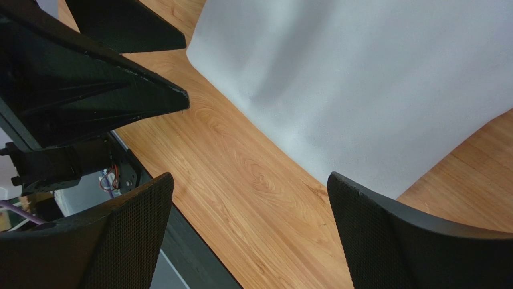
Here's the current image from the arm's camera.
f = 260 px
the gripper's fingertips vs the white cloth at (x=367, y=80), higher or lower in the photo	lower
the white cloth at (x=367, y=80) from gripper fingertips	109 mm
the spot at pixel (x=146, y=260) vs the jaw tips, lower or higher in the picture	lower
